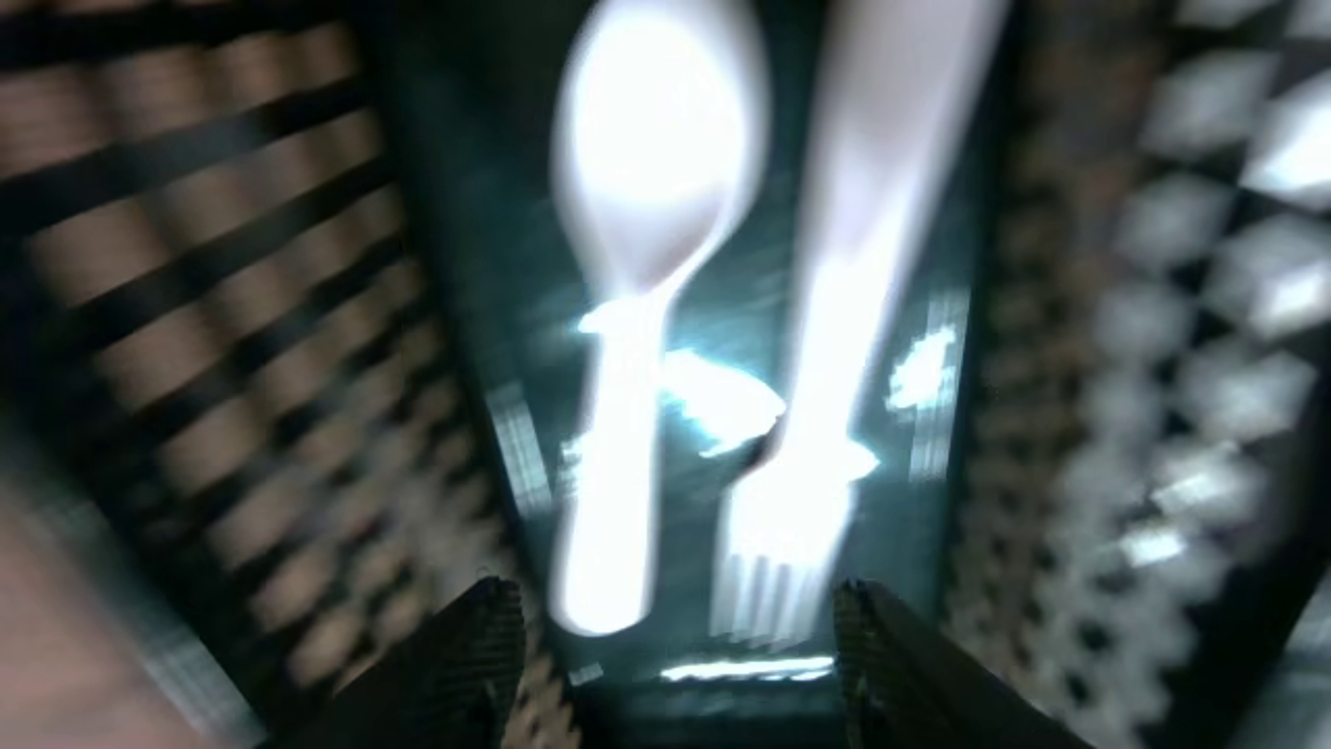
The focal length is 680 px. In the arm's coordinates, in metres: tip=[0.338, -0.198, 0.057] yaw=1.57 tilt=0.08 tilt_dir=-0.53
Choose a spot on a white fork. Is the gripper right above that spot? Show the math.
White fork: at (907, 44)
Spot straight below the gripper: (677, 398)
Offset right in the picture ~ 0.035 m
Offset up in the picture ~ 0.069 m
Picture right, in the arm's axes = (cos(yaw), sin(yaw)) = (cos(1.57), sin(1.57)) = (0.001, 1.000)
Picture up, in the arm's axes = (-sin(yaw), cos(yaw)) = (-1.000, 0.001)
Move = offset right * picture right + offset up * picture up = 0.035 * (0.001, 1.000) + 0.069 * (-1.000, 0.001) = (-0.069, 0.035) m
New position = tip + move = (0.338, -0.198) + (-0.069, 0.035) = (0.269, -0.163) m
Distance to move = sqrt((-0.069)**2 + 0.035**2) = 0.077 m
Lined up (within 0.02 m)? 0.077 >= 0.02, so no
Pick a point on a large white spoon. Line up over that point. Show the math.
Large white spoon: at (662, 96)
Spot straight below the gripper: (677, 398)
Offset right in the picture ~ -0.003 m
Offset up in the picture ~ 0.061 m
Picture right, in the arm's axes = (cos(yaw), sin(yaw)) = (cos(1.57), sin(1.57)) = (0.001, 1.000)
Picture up, in the arm's axes = (-sin(yaw), cos(yaw)) = (-1.000, 0.001)
Move = offset right * picture right + offset up * picture up = -0.003 * (0.001, 1.000) + 0.061 * (-1.000, 0.001) = (-0.061, -0.003) m
New position = tip + move = (0.338, -0.198) + (-0.061, -0.003) = (0.277, -0.201) m
Distance to move = sqrt((-0.061)**2 + (-0.003)**2) = 0.061 m
Already lined up (within 0.02 m)? 0.061 >= 0.02, so no
